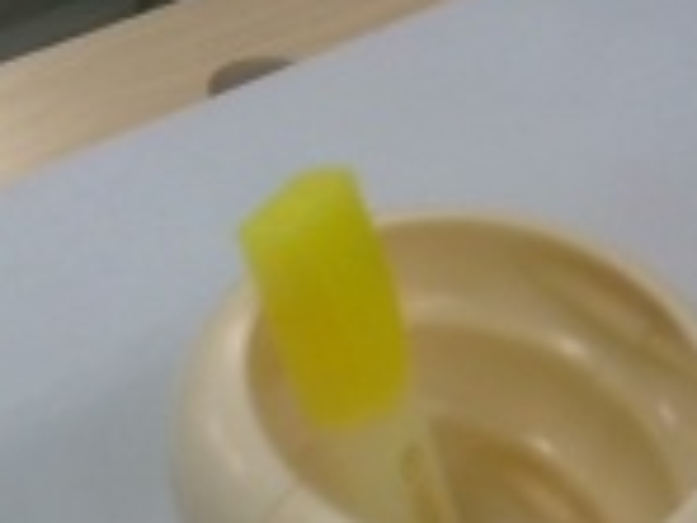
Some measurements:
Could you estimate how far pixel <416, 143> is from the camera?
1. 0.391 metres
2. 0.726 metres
1

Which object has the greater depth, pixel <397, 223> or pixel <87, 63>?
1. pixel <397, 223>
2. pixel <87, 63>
2

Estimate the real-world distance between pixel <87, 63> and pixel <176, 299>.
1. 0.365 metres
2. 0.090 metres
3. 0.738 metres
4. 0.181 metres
4

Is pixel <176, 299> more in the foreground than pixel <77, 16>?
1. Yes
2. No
1

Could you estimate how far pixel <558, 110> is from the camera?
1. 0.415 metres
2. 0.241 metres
1

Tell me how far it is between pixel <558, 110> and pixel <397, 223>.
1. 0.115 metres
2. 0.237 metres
2

